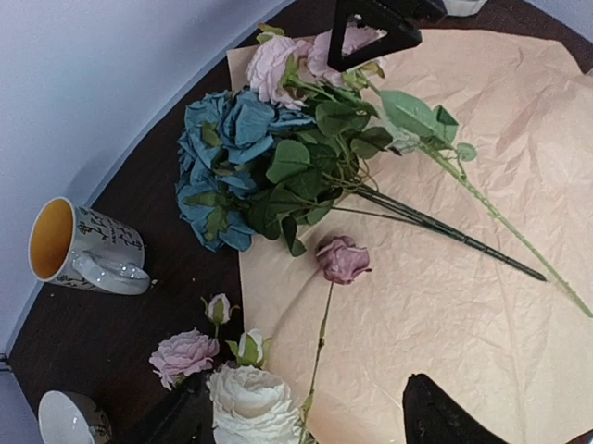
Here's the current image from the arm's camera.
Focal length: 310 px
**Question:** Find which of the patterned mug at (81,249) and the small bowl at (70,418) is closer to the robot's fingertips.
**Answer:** the patterned mug

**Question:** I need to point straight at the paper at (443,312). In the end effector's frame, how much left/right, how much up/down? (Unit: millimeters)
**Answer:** 129mm right, 95mm down

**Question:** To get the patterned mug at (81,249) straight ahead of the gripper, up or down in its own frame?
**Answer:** down

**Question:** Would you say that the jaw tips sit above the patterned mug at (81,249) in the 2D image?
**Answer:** no

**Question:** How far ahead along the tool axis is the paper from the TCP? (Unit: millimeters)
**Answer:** 153mm

